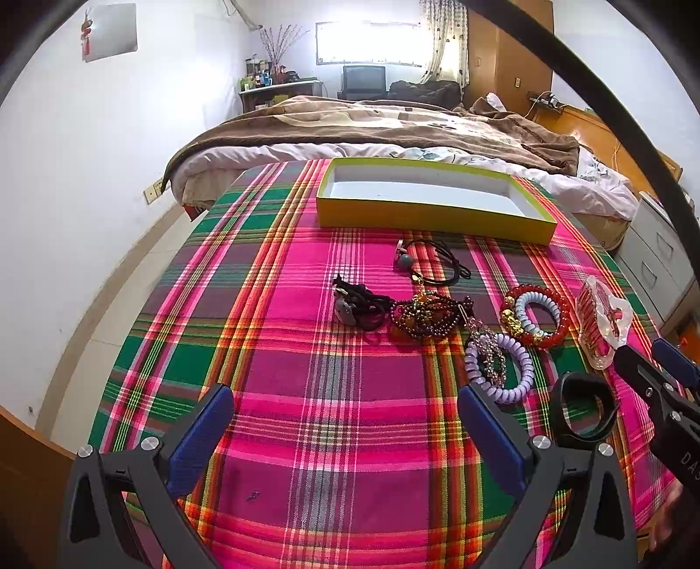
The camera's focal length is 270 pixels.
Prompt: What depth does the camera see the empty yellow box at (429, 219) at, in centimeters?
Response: 25.5 cm.

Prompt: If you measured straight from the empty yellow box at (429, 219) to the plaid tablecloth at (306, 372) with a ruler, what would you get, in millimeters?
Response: 192 mm.

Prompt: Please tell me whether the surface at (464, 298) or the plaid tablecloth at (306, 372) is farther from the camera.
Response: The surface at (464, 298).

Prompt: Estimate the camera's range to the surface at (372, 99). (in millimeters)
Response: 2058 mm.

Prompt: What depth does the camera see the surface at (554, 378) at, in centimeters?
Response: 14.8 cm.

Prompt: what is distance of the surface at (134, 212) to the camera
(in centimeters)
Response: 104.1 cm.

